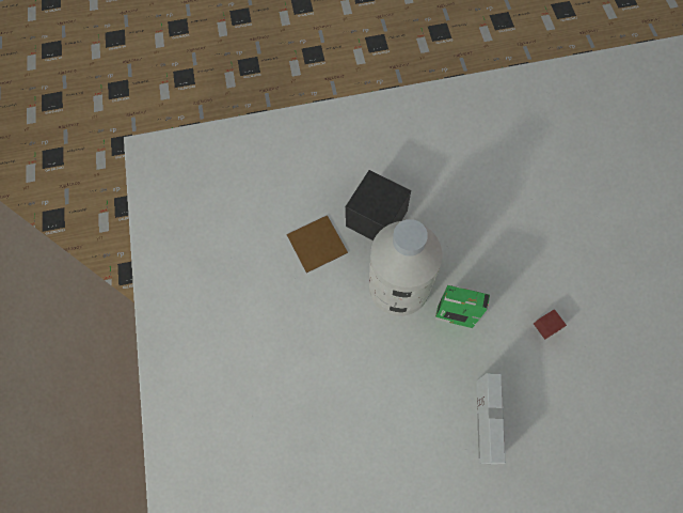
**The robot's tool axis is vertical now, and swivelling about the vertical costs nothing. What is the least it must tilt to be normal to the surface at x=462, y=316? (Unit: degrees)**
90 degrees

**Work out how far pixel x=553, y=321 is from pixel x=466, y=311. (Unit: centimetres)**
10 centimeters

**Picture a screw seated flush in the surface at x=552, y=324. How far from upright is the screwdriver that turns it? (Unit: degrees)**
1 degree

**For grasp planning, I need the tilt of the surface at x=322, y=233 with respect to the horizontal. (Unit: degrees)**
0 degrees

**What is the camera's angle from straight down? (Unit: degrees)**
21 degrees

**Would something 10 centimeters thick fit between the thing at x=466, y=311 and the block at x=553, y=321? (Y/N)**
N

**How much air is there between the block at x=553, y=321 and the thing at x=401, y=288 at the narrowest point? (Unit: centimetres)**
12 centimeters

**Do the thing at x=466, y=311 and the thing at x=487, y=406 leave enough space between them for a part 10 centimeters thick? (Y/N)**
N

